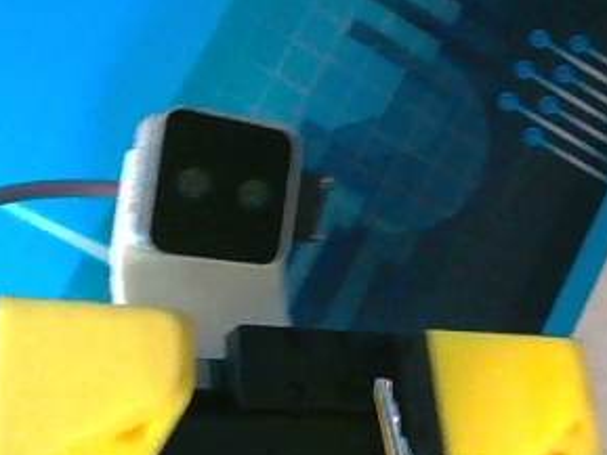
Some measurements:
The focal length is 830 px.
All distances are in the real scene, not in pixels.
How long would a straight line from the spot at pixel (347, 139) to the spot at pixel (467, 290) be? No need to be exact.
About 0.19 metres, straight-line.
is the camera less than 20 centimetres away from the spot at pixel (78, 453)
Yep.
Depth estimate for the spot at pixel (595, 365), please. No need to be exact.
Around 0.65 metres.
